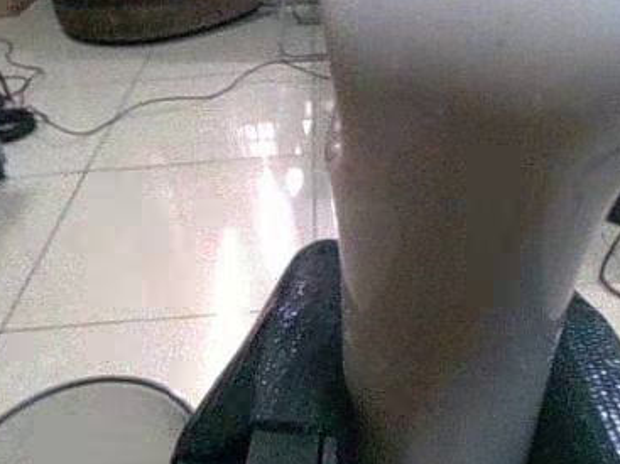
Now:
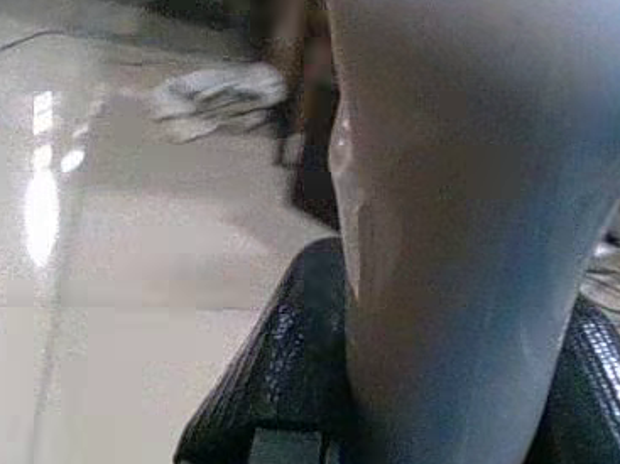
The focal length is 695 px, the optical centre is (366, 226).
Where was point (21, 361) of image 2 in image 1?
hidden
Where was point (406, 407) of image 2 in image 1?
on the gripper
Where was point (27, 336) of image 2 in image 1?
hidden
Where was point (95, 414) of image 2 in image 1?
hidden
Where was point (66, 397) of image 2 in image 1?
hidden
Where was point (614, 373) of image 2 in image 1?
on the gripper
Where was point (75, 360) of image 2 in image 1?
hidden
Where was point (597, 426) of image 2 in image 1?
on the gripper
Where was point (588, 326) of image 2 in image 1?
on the gripper
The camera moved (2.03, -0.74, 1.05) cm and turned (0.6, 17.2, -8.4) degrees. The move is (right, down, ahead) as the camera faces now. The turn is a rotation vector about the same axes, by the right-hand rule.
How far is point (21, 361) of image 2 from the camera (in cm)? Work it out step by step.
In image 1: hidden, so can't triangulate
Depth by eye ≈ 91.3 cm
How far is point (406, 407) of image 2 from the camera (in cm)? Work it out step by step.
In image 1: it moves with the camera, so can't triangulate
Depth by eye ≈ 6.1 cm
